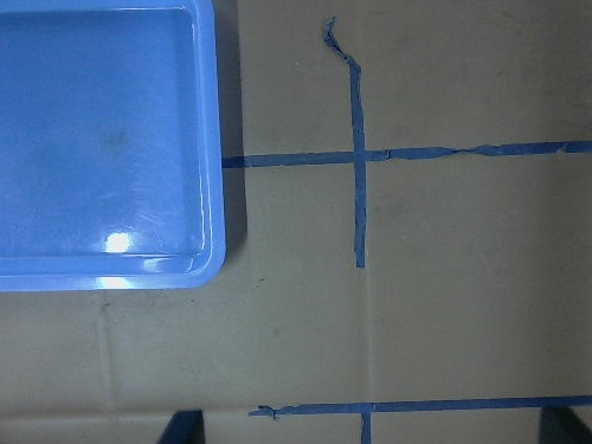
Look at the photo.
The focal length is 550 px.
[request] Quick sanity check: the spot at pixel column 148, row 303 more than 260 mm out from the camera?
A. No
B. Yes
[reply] B. Yes
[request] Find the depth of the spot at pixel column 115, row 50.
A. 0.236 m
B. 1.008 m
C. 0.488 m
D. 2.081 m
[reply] C. 0.488 m
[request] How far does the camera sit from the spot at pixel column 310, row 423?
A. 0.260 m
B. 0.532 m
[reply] B. 0.532 m
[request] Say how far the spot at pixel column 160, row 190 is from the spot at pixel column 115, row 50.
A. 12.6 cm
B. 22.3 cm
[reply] A. 12.6 cm
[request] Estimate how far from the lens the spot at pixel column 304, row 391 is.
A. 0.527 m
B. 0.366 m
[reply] A. 0.527 m
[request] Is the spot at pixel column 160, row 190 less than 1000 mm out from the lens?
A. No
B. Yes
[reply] B. Yes
